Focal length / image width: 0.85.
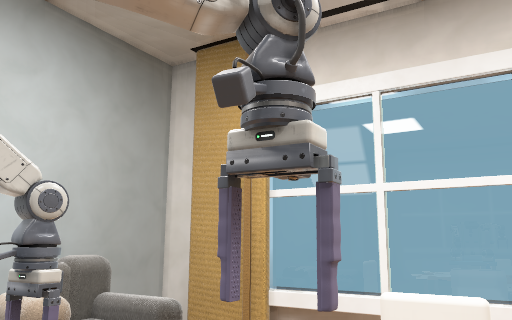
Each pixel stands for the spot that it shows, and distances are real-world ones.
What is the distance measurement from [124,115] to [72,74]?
61.0 centimetres

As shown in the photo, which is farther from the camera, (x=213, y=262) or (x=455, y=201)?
(x=213, y=262)

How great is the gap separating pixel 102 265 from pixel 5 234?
684 mm

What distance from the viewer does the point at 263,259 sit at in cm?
350.1

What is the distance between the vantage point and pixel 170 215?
4359mm

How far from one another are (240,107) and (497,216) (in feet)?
9.803

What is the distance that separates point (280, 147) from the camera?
35.9 centimetres

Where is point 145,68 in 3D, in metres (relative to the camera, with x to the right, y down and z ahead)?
(-1.100, -0.911, 4.331)

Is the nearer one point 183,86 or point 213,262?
point 213,262

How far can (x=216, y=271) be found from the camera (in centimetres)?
370.6

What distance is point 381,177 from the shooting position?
3197 mm

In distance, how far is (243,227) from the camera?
11.854 ft

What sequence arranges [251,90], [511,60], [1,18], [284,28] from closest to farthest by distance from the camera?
[251,90], [284,28], [511,60], [1,18]

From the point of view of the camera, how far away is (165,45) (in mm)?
4201

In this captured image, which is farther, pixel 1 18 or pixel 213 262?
pixel 213 262

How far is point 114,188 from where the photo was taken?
3.858 m

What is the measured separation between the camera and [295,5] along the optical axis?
1.187ft

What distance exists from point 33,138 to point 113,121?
79.4 cm

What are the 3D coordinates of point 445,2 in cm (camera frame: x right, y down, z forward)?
(144.1, -119.8, 330.8)

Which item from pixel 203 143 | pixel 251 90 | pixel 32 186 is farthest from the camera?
pixel 203 143

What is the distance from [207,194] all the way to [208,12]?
3.577 metres

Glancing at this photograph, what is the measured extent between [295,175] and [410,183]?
2902mm

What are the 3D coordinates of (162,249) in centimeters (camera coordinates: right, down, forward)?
(-92.6, 88.6, 430.6)
